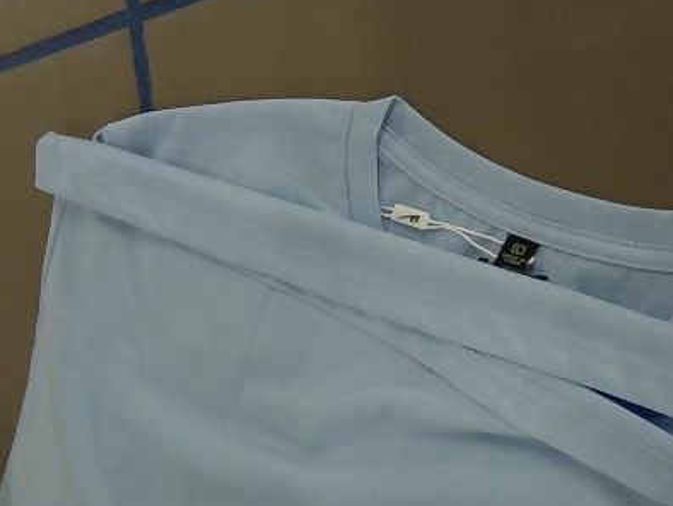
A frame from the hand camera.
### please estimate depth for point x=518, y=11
About 34.0 centimeters.

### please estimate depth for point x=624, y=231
About 32.1 centimeters.

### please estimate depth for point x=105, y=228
About 44.8 centimeters.

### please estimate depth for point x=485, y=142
About 34.7 centimeters.

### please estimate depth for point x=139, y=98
About 43.7 centimeters.

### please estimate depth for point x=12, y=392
About 48.6 centimeters.

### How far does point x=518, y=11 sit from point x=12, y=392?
Looks like 36.3 centimeters.

